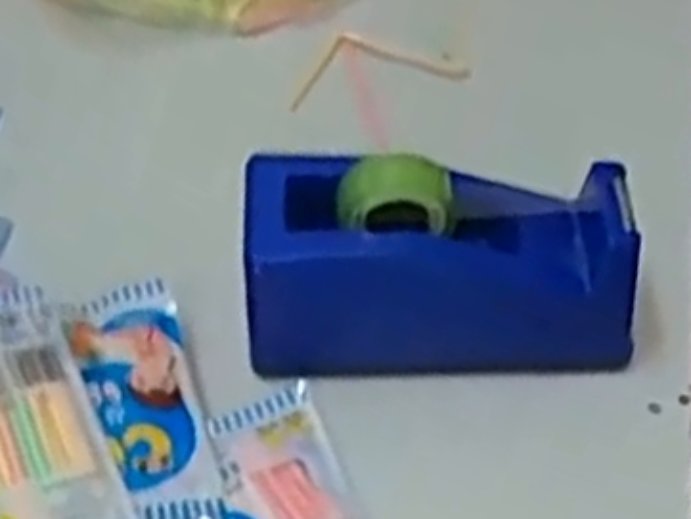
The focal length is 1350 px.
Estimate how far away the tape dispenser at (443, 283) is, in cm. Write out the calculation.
Edge pixels: (241, 259), (641, 259)
Actual size ≈ 15.2 cm
Size in the image = 641 − 241 = 400 px
Depth = focal length × actual size / size in the image = 1350 × 15.2 / 400 = 51.3 cm
